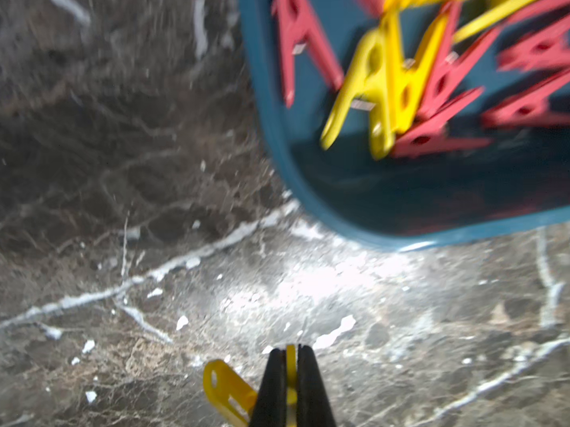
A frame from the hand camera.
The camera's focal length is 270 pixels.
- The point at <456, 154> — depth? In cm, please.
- The point at <456, 154> sits about 14.7cm away.
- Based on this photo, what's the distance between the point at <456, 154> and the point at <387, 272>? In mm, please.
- Estimated: 75mm.
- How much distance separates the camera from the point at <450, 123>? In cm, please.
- Maybe 15.0cm.
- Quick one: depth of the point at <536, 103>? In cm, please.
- It's about 14.3cm away.
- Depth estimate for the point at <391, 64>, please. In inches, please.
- Somewhere near 5.2in.
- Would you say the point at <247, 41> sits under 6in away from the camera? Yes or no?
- Yes
